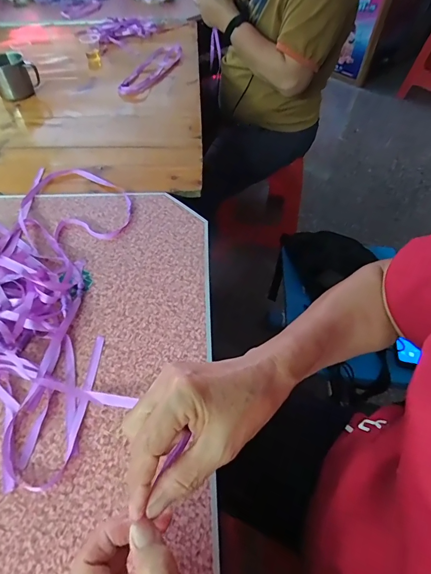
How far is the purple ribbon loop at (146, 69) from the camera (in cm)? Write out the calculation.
Edge pixels: (123, 96), (180, 46)
Actual size: about 20.0 cm
Apparent size = sqrt((180 - 123)^2 + (96 - 46)^2) = 76 px
Focal length: about 350 px
Distance from the camera = focal length * actual size / apparent size = 350 * 20.0 / 76 = 92.1 cm
